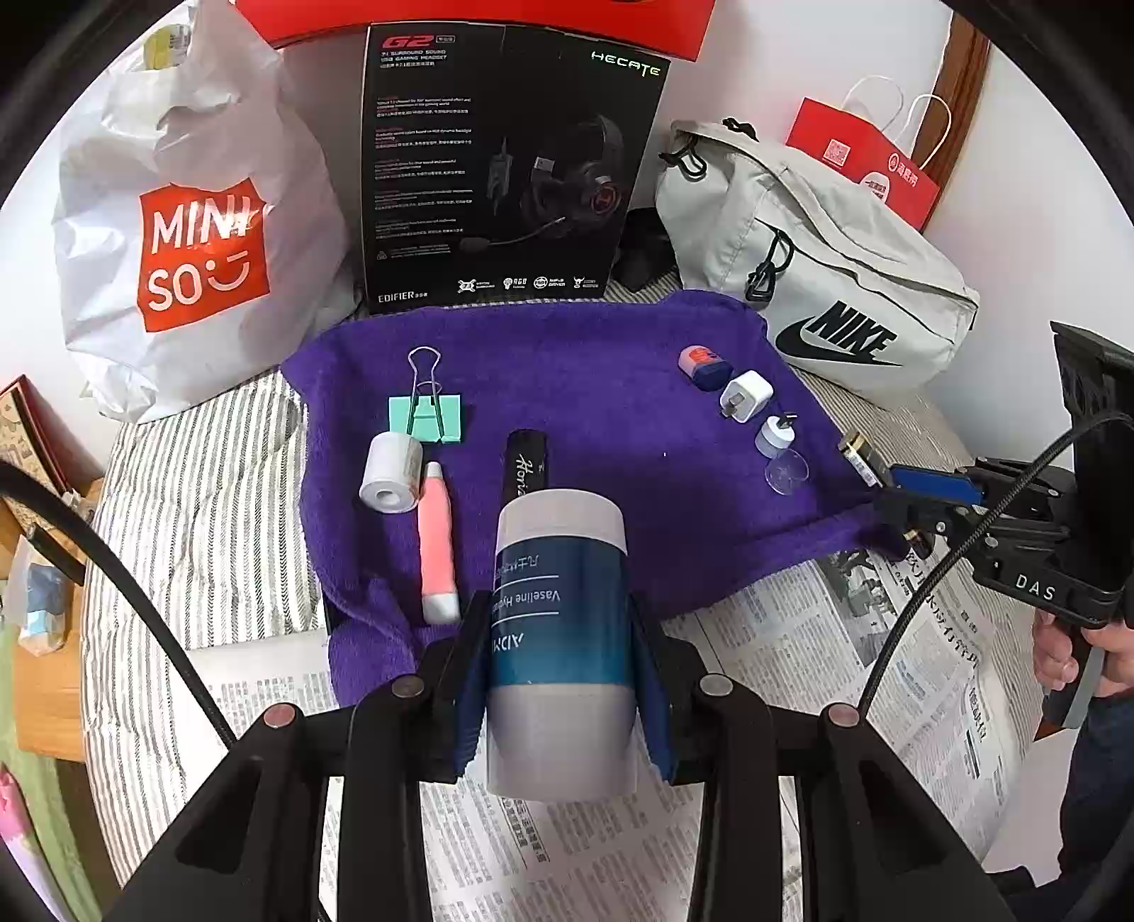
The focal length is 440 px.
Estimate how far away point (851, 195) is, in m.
0.260
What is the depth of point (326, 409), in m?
0.203
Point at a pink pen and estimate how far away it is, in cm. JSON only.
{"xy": [434, 513], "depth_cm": 20.1}
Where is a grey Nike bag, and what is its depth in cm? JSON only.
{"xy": [856, 296], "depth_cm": 29.1}
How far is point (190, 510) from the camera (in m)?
0.189
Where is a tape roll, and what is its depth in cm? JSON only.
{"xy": [391, 481], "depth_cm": 19.0}
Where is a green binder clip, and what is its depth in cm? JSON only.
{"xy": [431, 418], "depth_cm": 23.2}
